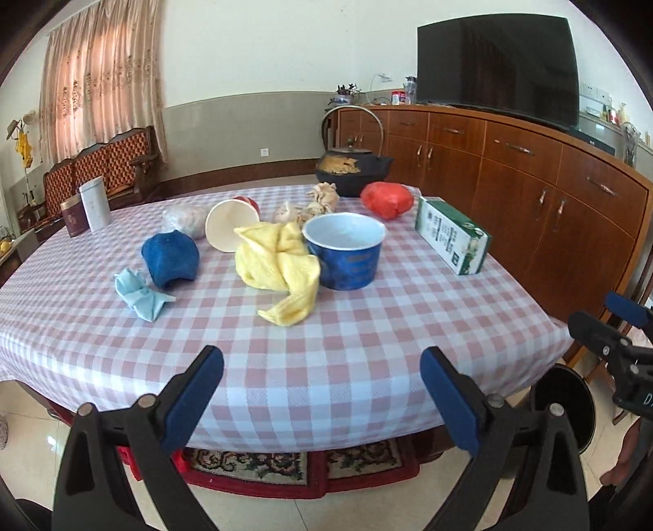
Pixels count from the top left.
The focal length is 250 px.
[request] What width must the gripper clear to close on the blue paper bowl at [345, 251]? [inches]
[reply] Around 2.7 inches across.
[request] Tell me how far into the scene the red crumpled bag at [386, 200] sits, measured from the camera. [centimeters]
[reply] Somewhere near 35.3 centimeters.
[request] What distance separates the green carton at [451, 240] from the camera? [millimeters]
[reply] Its depth is about 263 millimeters.
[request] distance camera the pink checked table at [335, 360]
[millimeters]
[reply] The camera is 173 millimeters from the pink checked table at [335, 360].
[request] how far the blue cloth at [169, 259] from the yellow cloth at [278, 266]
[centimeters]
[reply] I'd say 13.2 centimeters.
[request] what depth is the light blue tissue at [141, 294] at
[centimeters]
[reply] Somewhere near 19.2 centimeters.
